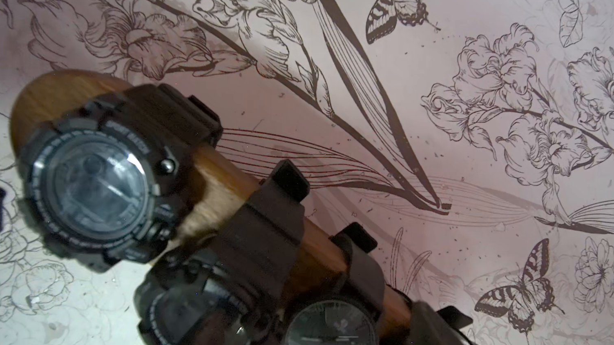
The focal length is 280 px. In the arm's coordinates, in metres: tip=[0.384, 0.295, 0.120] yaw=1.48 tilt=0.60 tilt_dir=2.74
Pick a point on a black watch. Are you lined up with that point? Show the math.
Black watch: pixel (106, 161)
Going straight down, the gripper lands at: (312, 304)
Offset right in the image: about -0.071 m
Offset up in the image: about 0.051 m
Image right, in the arm's axes = (cos(yaw), sin(yaw)) = (cos(1.48), sin(1.48)) = (0.091, 0.996)
Image up, in the arm's axes = (-sin(yaw), cos(yaw)) = (-0.996, 0.091)
Move = offset right * image right + offset up * image up = -0.071 * (0.091, 0.996) + 0.051 * (-0.996, 0.091) = (-0.057, -0.066) m
Target = tip + move = (0.384, 0.295) + (-0.057, -0.066) = (0.327, 0.229) m
Length of the move = sqrt((-0.057)^2 + (-0.066)^2) = 0.087 m
Lined up (within 0.02 m)? 0.087 >= 0.02, so no
